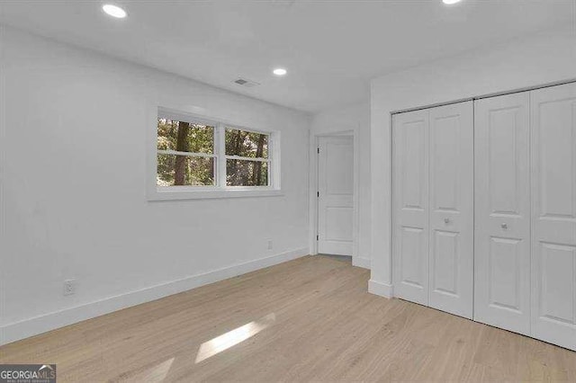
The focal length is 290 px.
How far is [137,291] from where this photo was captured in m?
2.96

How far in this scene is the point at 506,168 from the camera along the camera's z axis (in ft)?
8.05

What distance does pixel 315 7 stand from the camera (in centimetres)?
201

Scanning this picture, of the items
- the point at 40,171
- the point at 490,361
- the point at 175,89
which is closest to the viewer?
the point at 490,361

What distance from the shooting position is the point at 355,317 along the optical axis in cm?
270

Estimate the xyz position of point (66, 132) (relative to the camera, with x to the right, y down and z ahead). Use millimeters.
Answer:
(-1945, -517, 2529)

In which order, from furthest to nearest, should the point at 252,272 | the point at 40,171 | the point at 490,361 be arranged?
the point at 252,272 → the point at 40,171 → the point at 490,361

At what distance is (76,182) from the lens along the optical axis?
8.47ft

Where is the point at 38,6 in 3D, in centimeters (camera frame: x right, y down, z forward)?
(-174, -129, 201)

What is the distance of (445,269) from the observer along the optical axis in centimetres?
279

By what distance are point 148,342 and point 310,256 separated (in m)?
3.02

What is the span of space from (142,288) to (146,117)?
1.79 m

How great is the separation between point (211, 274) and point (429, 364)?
2.51m

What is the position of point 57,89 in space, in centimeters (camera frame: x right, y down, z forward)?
(-199, -88, 248)

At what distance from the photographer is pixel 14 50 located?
2.28 metres

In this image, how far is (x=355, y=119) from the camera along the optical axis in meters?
4.40

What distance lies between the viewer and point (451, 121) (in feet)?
9.03

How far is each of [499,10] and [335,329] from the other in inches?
107

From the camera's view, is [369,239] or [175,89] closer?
[175,89]

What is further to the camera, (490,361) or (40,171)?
(40,171)

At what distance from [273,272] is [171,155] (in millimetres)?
2051

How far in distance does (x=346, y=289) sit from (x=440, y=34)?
2.72 m
